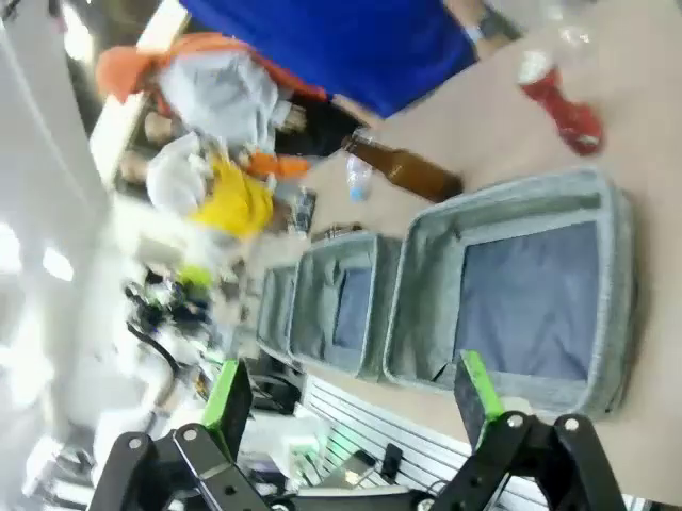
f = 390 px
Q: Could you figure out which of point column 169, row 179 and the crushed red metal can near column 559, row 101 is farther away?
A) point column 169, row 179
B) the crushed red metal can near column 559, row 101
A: A
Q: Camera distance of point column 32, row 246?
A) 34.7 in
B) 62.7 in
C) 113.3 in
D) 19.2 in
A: C
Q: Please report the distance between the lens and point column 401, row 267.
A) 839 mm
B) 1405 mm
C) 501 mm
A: C
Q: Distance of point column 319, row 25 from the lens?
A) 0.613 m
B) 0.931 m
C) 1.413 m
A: A
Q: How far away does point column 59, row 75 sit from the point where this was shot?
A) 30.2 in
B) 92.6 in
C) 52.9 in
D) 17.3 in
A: B
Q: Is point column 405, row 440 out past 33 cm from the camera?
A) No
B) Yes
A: B
